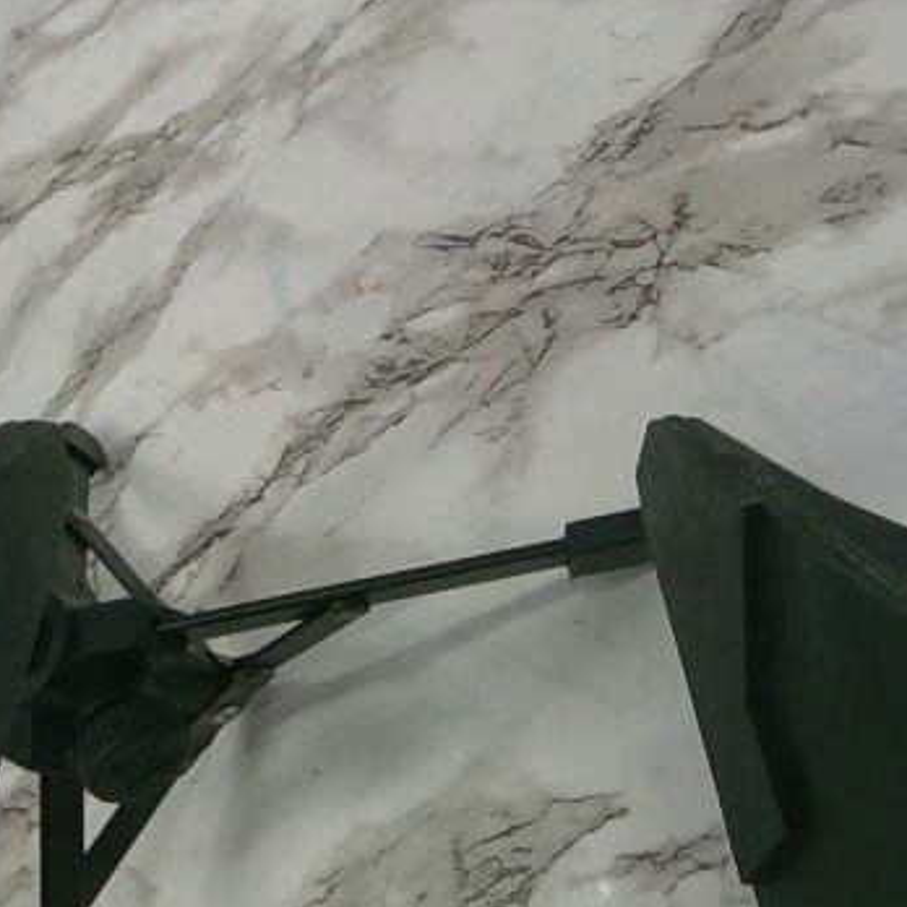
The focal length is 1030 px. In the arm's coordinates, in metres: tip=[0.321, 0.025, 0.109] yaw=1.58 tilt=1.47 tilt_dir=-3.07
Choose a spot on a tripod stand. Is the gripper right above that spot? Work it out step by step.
Tripod stand: pixel (134, 697)
Going straight down, the gripper lands at: (615, 613)
Offset right in the picture: about -0.081 m
Offset up in the picture: about -0.016 m
Picture right, in the arm's axes = (cos(yaw), sin(yaw)) = (cos(1.58), sin(1.58)) = (-0.009, 1.000)
Picture up, in the arm's axes = (-sin(yaw), cos(yaw)) = (-1.000, -0.009)
Move = offset right * picture right + offset up * picture up = -0.081 * (-0.009, 1.000) + (-0.016) * (-1.000, -0.009) = (0.017, -0.081) m
Target = tip + move = (0.321, 0.025) + (0.017, -0.081) = (0.338, -0.056) m
Distance to move = sqrt(0.017^2 + (-0.081)^2) = 0.083 m
Lined up (within 0.02 m)? 0.083 >= 0.02, so no
